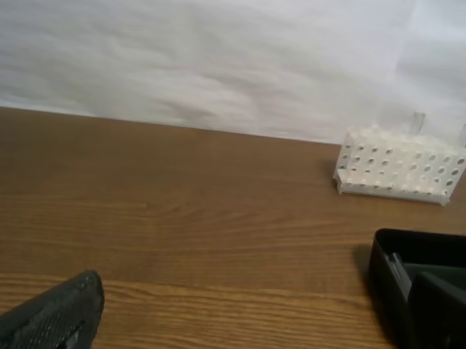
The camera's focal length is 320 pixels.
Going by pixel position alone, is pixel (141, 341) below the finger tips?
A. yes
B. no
A
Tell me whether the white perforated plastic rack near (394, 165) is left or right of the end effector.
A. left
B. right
B
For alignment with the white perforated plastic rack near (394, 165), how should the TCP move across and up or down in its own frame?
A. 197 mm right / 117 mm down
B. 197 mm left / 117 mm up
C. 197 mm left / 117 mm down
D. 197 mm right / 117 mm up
A
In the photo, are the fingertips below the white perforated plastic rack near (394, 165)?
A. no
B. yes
B
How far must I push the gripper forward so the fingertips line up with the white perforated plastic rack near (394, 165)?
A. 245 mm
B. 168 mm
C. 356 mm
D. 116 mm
C
